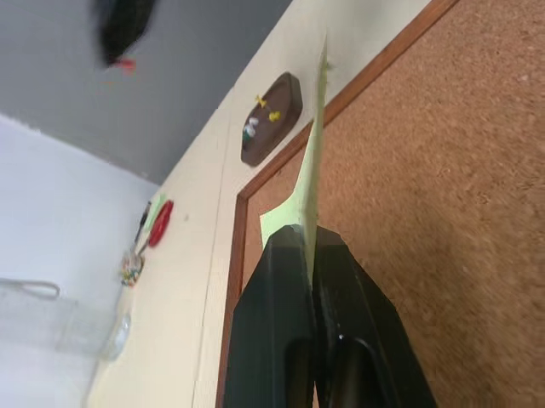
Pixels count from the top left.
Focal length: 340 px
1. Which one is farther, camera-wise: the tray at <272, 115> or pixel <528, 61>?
The tray at <272, 115>.
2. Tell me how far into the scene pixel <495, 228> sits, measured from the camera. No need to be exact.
112 millimetres.
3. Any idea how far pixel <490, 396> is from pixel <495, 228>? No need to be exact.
52 millimetres.
